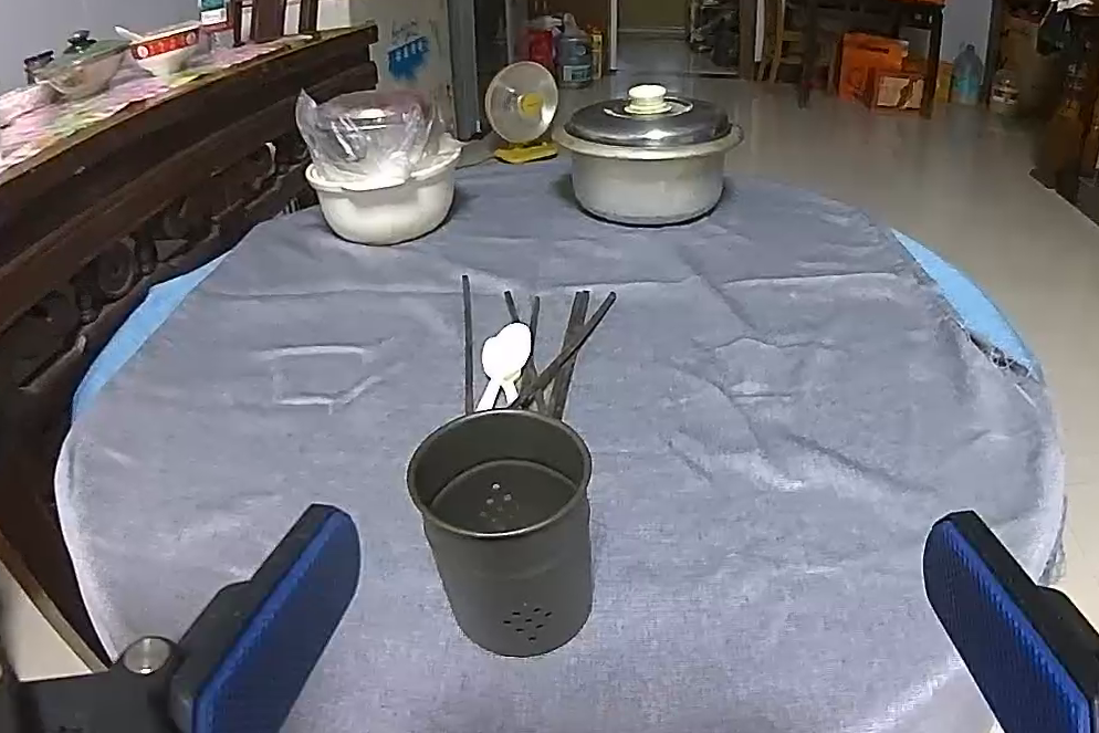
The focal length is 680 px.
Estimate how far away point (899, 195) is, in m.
2.696
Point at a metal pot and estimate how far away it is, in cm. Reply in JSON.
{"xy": [646, 153], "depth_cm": 70.5}
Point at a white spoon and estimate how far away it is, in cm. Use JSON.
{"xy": [511, 348], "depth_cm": 52.5}
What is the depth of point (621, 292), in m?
0.635
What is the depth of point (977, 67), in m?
4.398
